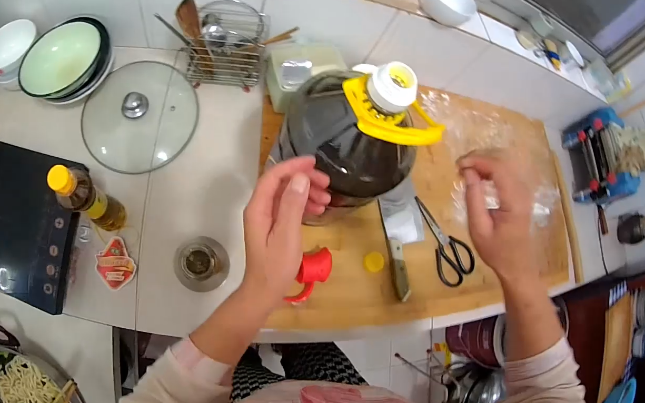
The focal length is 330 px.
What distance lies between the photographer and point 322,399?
0.30m

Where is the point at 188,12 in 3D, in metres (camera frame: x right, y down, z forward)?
(-0.223, -0.309, 0.436)

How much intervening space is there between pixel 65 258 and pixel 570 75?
1280 mm

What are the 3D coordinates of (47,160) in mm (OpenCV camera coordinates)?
(-503, -53, 431)

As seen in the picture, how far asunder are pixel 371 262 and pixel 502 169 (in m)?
0.39

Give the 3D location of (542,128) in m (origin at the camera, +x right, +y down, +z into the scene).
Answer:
(0.779, -0.224, 0.927)

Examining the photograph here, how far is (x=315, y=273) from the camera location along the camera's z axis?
53.8 centimetres

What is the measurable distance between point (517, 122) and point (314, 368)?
895 mm

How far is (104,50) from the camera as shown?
1.551 ft

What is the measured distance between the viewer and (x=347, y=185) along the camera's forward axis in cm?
35.3

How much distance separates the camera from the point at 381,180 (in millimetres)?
362

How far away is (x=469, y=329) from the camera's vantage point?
1125 mm

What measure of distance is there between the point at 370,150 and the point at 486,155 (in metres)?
0.13

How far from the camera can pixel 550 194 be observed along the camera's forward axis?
85.3cm

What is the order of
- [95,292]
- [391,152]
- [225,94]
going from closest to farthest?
1. [391,152]
2. [95,292]
3. [225,94]

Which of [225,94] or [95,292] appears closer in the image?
[95,292]

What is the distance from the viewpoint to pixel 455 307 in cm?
64.5

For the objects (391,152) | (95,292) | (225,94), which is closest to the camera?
(391,152)

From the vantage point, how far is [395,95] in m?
0.29

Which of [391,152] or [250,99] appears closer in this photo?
[391,152]

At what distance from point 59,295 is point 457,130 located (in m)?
0.95

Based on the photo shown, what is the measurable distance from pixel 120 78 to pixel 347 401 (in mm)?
717
